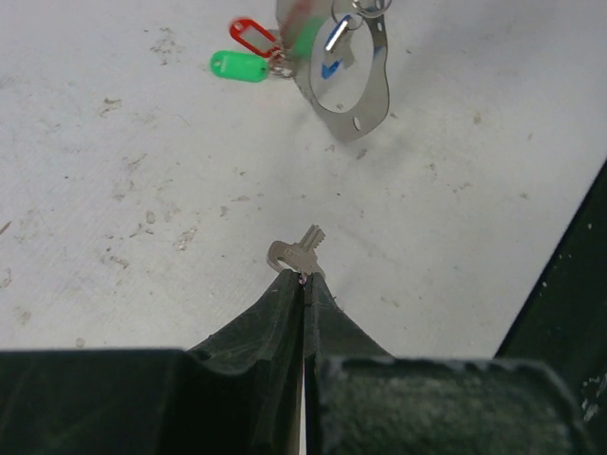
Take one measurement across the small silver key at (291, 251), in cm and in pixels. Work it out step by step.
Physical size: about 1.8 cm
Edges: (268, 251), (314, 251)
Apparent size = 314 - 268 = 46 px
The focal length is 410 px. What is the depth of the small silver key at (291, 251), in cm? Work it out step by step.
Depth = focal length * physical size / apparent size = 410 * 1.8 / 46 = 16.0 cm
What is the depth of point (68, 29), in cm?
35.4
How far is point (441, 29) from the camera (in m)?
0.345
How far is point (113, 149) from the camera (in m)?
0.323
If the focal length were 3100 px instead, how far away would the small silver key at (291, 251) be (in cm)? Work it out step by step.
Depth = focal length * physical size / apparent size = 3100 * 1.8 / 46 = 121.3 cm
